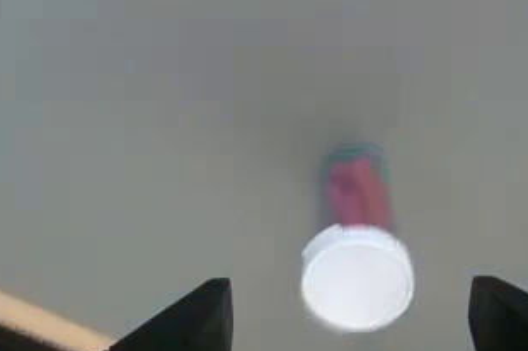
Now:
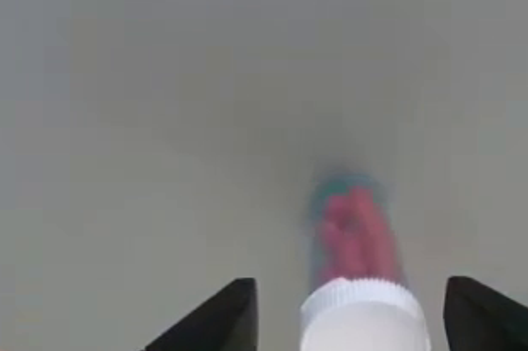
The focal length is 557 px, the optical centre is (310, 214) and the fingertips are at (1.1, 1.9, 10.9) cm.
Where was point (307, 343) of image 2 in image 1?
[308, 279]
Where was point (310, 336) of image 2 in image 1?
[310, 273]
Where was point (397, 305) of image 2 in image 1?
[386, 248]
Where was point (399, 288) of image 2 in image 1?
[389, 236]
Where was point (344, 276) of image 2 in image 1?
[339, 224]
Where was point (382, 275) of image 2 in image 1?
[374, 224]
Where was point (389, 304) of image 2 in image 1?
[379, 247]
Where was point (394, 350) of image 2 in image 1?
[387, 284]
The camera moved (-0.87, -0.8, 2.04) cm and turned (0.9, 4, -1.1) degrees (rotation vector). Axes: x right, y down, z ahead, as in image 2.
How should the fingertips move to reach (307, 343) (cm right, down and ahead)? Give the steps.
Same point in image 1: (308, 279)
Lens distortion: small
With the camera's turn undone = (308, 279) rotated by (-0.9, -4, 1.1) degrees = (268, 288)
Parallax in y = 288 − 343 = -55 px
Pixels from centre = 288 − 214 = 74 px
Depth = (focal length × move down − pixels from centre × move ahead) / parallax = (557 × (-0.8) − 74 × 2.04) / (-55) = (-445.6 − 150.96) / (-55) = -596.56 / (-55) = 10.8 cm
Right of the camera = (x − centre x) × depth / focal length = (307 − 310) × 10.8 / 557 = -0.1 cm
Down from the camera = (y − centre y) × depth / focal length = (343 − 214) × 10.8 / 557 = 2.5 cm
From the fingertips = (right, down, depth) − fingertips = (-0.1, 2.5, 10.8) − (1.1, 1.9, 10.9) = (-1.2, 0.6, -0.1) cm
Would closing now pinch that exact spot? yes
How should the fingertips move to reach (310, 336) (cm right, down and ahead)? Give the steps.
Same point in image 1: (310, 273)
Lens distortion: small
With the camera's turn undone = (310, 273) rotated by (-0.9, -4, 1.1) degrees = (270, 282)
Parallax in y = 282 − 336 = -54 px
Pixels from centre = 282 − 214 = 68 px
Depth = (focal length × move down − pixels from centre × move ahead) / parallax = (557 × (-0.8) − 68 × 2.04) / (-54) = (-445.6 − 138.72) / (-54) = -584.32 / (-54) = 10.8 cm
Right of the camera = (x − centre x) × depth / focal length = (310 − 310) × 10.8 / 557 = 0.0 cm
Down from the camera = (y − centre y) × depth / focal length = (336 − 214) × 10.8 / 557 = 2.4 cm
From the fingertips = (right, down, depth) − fingertips = (0.0, 2.4, 10.8) − (1.1, 1.9, 10.9) = (-1.1, 0.5, -0.1) cm
Would closing now pinch that exact spot? yes
